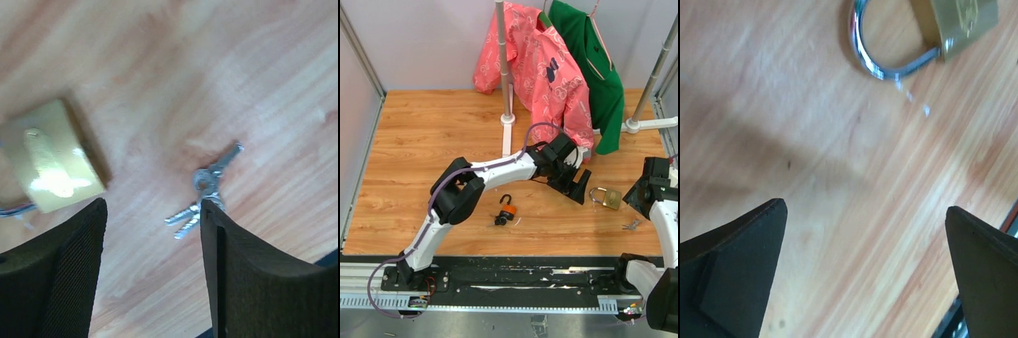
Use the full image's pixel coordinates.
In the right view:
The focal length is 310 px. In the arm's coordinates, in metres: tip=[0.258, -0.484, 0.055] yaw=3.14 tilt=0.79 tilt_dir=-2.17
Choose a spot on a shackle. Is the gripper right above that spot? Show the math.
Shackle: pixel (869, 61)
Spot straight below the gripper: (833, 188)
Error right in the picture ≈ 0.018 m
Error up in the picture ≈ 0.073 m
Picture right, in the arm's axes = (cos(yaw), sin(yaw)) = (cos(3.14), sin(3.14)) = (-1.000, 0.002)
Picture up, in the arm's axes = (-sin(yaw), cos(yaw)) = (-0.002, -1.000)
Move = error right * picture right + error up * picture up = 0.018 * (-1.000, 0.002) + 0.073 * (-0.002, -1.000) = (-0.018, -0.073) m
New position = tip + move = (0.258, -0.484) + (-0.018, -0.073) = (0.240, -0.557) m
Distance to move = sqrt((-0.018)^2 + (-0.073)^2) = 0.075 m
Lined up (within 0.02 m)? 0.075 >= 0.02, so no
